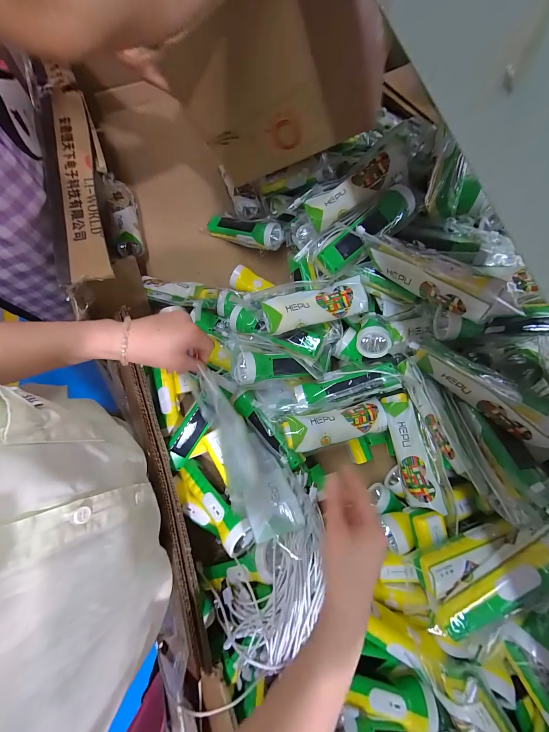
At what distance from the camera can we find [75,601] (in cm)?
17.5

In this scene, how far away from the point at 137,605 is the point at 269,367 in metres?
0.313

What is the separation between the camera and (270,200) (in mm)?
622

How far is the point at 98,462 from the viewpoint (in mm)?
245

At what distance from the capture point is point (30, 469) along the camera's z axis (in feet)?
0.605

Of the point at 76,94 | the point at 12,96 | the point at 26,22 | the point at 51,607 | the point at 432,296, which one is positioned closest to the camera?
the point at 51,607

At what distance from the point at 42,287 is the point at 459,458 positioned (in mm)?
704

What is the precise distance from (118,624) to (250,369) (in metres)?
0.309

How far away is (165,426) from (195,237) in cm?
44.8

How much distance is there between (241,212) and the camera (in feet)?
2.010

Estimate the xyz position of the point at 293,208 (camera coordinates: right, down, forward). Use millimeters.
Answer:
(34, -287, 490)

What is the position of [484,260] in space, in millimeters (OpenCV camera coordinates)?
(298, -150, 382)

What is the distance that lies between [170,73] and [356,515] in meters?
0.654

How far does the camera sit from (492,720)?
30.2cm

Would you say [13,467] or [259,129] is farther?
[259,129]

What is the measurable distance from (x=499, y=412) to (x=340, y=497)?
0.740ft

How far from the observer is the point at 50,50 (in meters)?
0.214

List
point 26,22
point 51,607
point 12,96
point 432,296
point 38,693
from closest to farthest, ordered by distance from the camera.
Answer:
1. point 38,693
2. point 51,607
3. point 26,22
4. point 432,296
5. point 12,96

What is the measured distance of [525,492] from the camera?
28.4cm

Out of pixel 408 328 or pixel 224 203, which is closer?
pixel 408 328

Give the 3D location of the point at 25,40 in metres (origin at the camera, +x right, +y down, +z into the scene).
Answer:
(-0.196, -0.255, 0.211)

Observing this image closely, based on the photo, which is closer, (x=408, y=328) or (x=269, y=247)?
(x=408, y=328)

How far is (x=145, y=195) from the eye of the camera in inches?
26.27
